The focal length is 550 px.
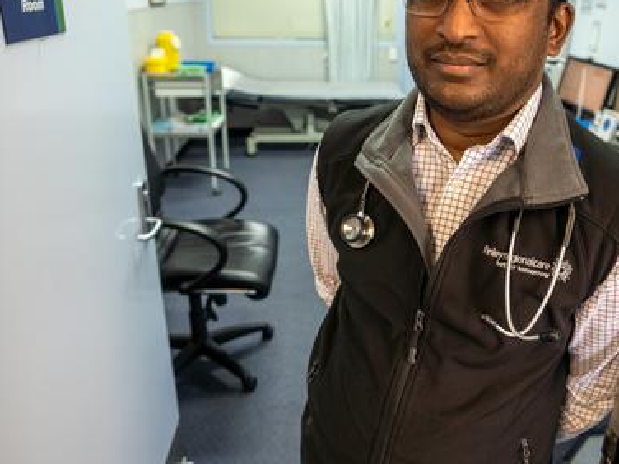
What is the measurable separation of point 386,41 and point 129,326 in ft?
14.8

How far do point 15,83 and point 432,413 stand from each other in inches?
30.9

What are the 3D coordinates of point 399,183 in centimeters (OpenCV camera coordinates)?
(13, -7, 79)

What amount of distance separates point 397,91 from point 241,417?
141 inches

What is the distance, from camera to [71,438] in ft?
3.44

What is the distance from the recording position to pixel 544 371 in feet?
2.68

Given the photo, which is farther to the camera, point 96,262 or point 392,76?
point 392,76

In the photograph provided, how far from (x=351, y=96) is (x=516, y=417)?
4.06 m

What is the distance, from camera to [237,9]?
5.04 meters

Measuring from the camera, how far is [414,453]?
0.85 m

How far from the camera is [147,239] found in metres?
1.41

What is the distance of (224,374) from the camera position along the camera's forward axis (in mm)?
2249

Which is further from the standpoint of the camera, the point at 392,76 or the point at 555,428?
the point at 392,76

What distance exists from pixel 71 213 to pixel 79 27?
35 centimetres

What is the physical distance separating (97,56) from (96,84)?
0.06 metres

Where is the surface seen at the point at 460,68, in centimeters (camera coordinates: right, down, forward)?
(20, -22, 72)

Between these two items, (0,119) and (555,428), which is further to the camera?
(555,428)

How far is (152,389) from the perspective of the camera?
4.99ft

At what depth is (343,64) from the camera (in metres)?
5.15

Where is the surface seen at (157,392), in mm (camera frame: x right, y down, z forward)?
(-420, 439, 1564)

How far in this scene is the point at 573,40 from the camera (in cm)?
395

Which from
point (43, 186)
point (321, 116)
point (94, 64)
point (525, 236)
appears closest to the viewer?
point (525, 236)

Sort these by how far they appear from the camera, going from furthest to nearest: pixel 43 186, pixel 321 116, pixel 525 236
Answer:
1. pixel 321 116
2. pixel 43 186
3. pixel 525 236
